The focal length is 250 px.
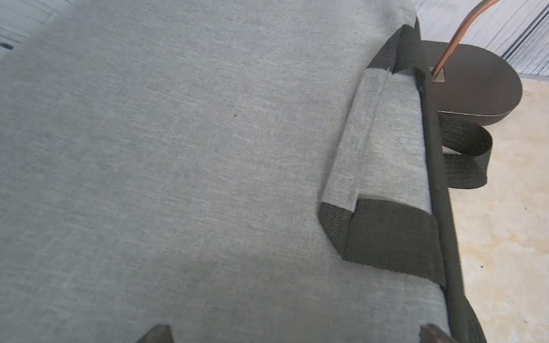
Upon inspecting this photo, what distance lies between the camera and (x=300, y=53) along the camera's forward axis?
0.716 feet

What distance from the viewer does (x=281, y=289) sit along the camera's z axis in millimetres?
124

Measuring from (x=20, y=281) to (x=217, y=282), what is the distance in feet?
0.29

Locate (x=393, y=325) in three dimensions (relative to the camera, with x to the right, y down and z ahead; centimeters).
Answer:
(5.8, 7.0, 11.5)

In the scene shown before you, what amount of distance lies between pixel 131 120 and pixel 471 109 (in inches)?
13.09

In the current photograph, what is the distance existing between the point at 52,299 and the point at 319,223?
0.430 feet

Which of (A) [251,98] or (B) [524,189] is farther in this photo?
(B) [524,189]

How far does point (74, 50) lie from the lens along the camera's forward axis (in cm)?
20.6

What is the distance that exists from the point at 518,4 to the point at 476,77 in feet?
0.30

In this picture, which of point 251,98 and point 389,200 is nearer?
point 389,200

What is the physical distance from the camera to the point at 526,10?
0.986ft

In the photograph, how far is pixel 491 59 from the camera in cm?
31.9

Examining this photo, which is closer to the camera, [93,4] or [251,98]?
[251,98]

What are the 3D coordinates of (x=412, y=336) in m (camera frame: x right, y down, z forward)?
(0.066, 0.074, 0.113)

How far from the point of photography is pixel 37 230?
0.425 ft

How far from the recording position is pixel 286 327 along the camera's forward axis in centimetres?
11.8

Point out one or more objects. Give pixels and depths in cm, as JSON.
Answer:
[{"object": "fabric-wrapped handle", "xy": [381, 139], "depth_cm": 16.1}, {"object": "laptop bag", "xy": [152, 148], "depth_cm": 15.8}]

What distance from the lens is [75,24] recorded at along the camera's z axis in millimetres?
226
